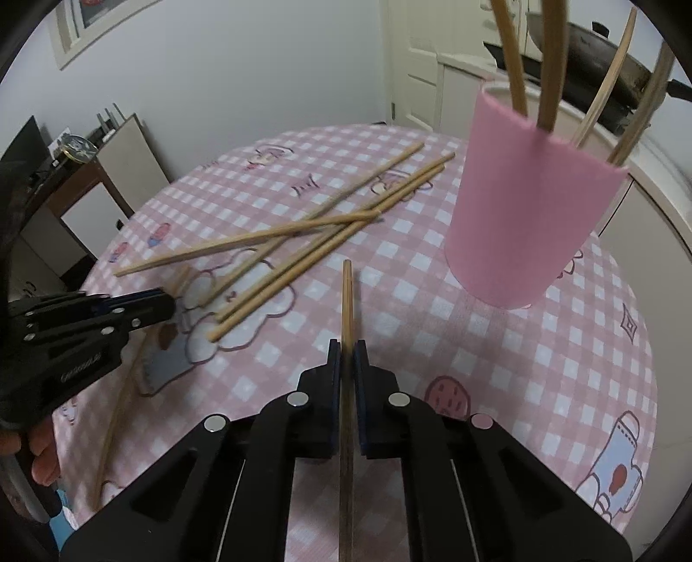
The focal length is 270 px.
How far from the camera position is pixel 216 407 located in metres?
0.13

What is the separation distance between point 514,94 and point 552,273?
0.09m

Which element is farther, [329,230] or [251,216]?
[251,216]

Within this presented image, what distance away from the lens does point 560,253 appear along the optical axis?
0.313 feet

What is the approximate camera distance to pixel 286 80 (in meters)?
1.09

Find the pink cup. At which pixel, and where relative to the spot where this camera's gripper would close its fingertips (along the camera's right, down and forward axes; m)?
(527,206), offset (0.072, -0.067, -0.043)

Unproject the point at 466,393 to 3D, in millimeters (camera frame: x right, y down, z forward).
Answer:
(63, 57, 119)

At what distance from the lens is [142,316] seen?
12.7cm

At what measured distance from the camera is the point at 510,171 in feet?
0.27

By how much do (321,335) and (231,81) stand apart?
56.70 inches

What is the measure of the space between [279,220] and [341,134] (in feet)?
0.49

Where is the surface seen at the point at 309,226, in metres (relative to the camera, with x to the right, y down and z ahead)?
(-0.025, -0.039, 0.186)

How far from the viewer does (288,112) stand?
4.104ft

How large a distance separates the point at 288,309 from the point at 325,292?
0.02 m

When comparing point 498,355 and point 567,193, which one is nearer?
point 567,193

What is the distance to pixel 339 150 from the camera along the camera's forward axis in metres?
0.25

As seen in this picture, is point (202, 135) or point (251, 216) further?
point (202, 135)

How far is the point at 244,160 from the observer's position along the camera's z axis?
26.8cm
